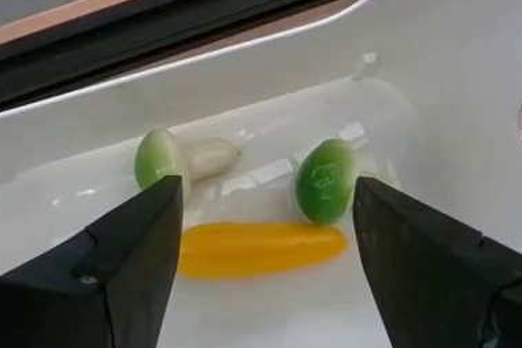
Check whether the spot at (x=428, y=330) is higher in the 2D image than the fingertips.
No.
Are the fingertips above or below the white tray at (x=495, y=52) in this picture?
The fingertips appear below the white tray at (x=495, y=52) in the picture.
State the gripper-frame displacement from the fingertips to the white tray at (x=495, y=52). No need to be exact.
About 6 cm right, 3 cm up and 2 cm forward.
